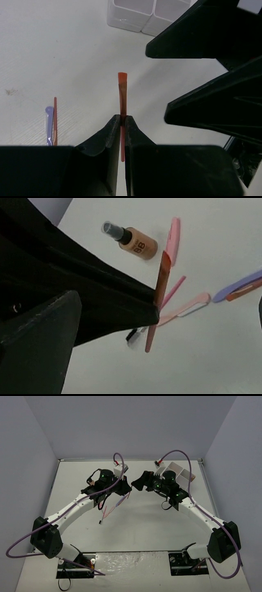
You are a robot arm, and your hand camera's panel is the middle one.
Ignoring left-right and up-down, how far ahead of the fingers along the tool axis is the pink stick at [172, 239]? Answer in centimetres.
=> About 25.5cm
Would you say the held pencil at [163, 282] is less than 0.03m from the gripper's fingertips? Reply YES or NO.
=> NO
